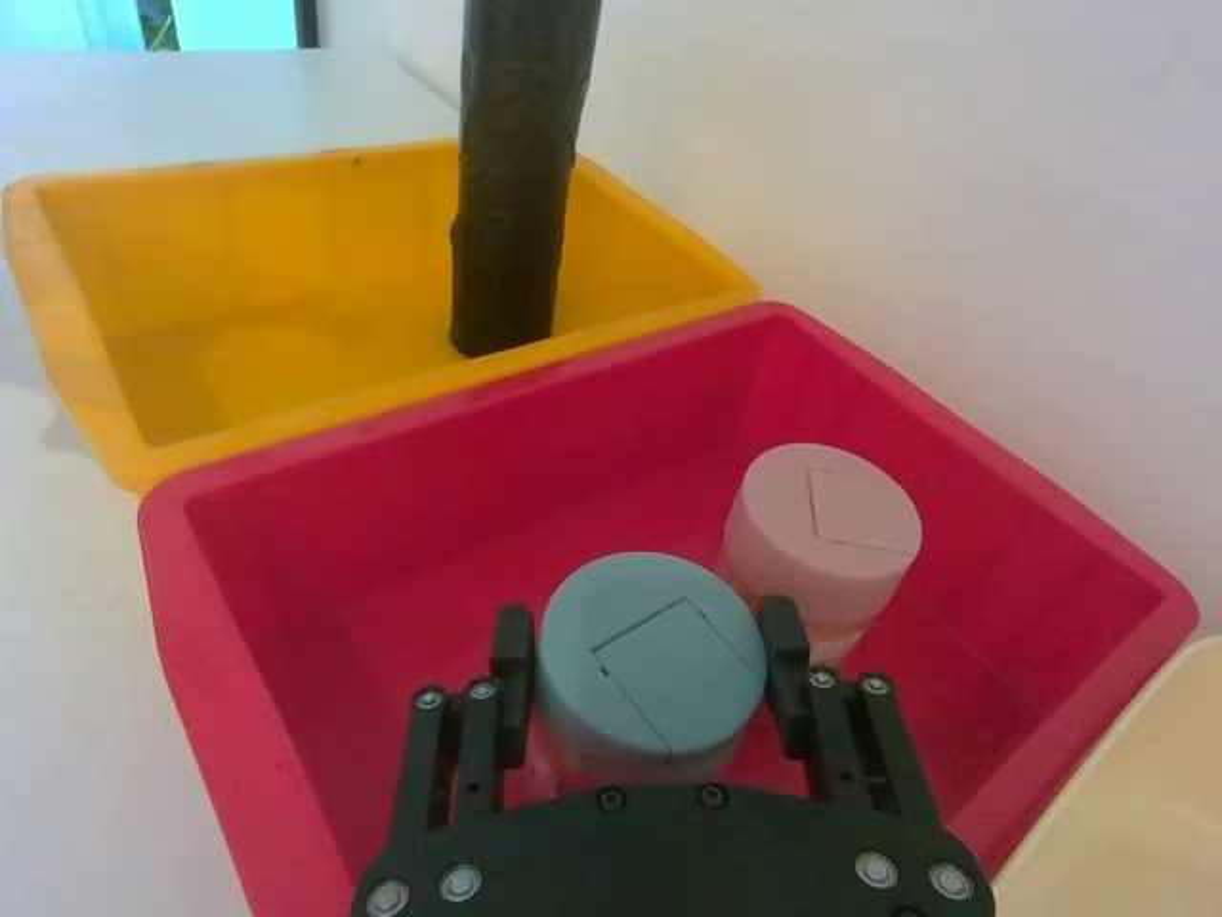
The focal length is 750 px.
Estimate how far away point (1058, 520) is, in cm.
22.9
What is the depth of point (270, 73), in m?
0.56
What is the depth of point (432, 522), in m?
0.24
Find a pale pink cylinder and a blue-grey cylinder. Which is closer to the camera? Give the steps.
Pale pink cylinder: at (827, 524), depth ≈ 18.8 cm
Blue-grey cylinder: at (652, 658), depth ≈ 15.7 cm
Comparison: 15.7 < 18.8
Closer: blue-grey cylinder
